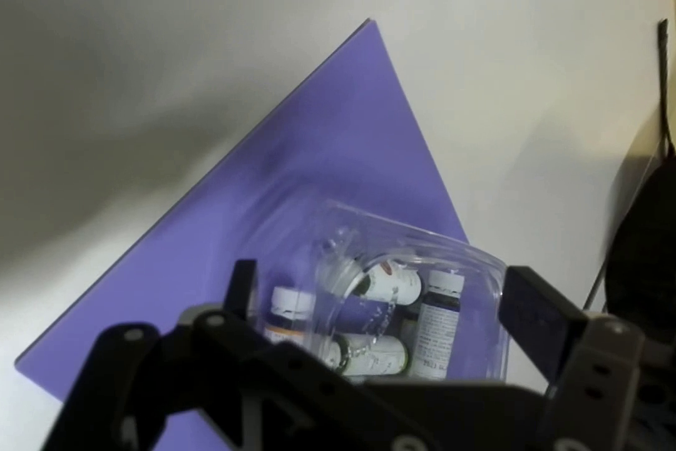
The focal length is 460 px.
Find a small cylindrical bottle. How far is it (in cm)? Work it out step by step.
Pixel: (290, 315)
Edges: (270, 312), (309, 323)
Span in pixels = sqrt((309 - 270)**2 + (323 - 312)**2) = 41 px
Real span ~ 2.2 cm
Depth = focal length * real span / span in pixels = 460 * 2.2 / 41 = 24.7 cm
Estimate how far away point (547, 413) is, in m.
0.078
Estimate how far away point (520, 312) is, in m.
0.148
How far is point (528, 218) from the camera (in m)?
0.452
